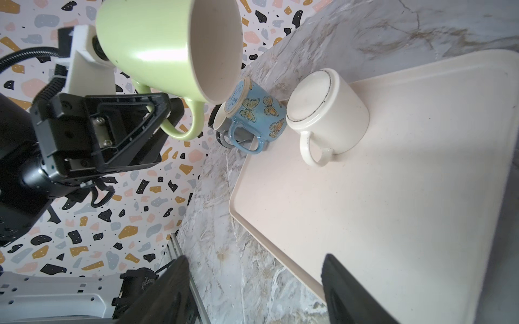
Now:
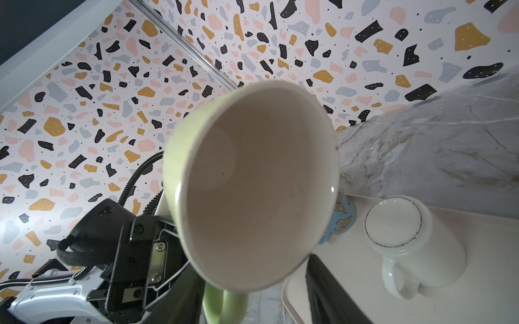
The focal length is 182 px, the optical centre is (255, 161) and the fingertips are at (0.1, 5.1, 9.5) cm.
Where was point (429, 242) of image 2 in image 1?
[336, 100]
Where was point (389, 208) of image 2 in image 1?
[306, 84]
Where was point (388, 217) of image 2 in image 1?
[304, 91]
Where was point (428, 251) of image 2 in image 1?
[336, 114]
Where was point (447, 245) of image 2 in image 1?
[352, 105]
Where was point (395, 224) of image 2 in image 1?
[309, 95]
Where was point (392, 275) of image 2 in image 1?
[308, 148]
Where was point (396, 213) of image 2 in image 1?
[310, 85]
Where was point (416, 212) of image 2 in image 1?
[327, 77]
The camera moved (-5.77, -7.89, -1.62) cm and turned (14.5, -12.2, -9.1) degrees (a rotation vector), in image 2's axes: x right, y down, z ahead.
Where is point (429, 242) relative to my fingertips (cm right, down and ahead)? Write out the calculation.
In image 1: (336, 100)
Lens distortion: small, but non-square pixels can throw off triangulation
Depth ≈ 20.4 cm
Right of the camera ≈ 19.5 cm
Down from the camera ≈ 8.5 cm
From the fingertips = (right, down, depth) - fingertips = (19.5, 8.5, 20.4) - (0.1, 5.1, 9.5) = (19.4, 3.4, 10.9) cm
If I closed now, would that point be between the fingertips? no
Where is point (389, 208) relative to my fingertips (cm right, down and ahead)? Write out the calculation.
In image 1: (306, 84)
Lens distortion: small, but non-square pixels can throw off triangulation
Depth ≈ 25.2 cm
Right of the camera ≈ 18.6 cm
Down from the camera ≈ 6.1 cm
From the fingertips = (right, down, depth) - fingertips = (18.6, 6.1, 25.2) - (0.1, 5.1, 9.5) = (18.5, 1.0, 15.7) cm
If I closed now, would that point be between the fingertips? no
